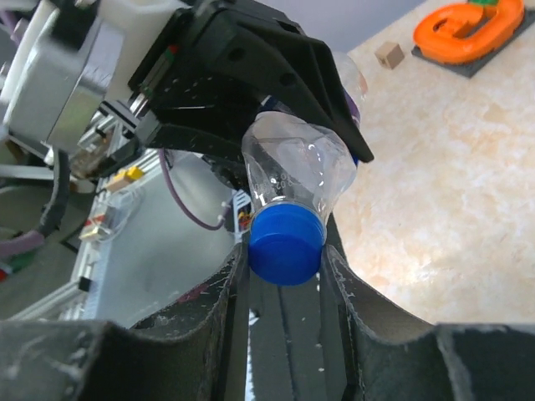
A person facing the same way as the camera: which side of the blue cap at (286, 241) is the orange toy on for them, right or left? Right.
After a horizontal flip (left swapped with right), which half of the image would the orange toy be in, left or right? Left.
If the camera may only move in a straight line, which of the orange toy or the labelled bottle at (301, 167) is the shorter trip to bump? The labelled bottle.
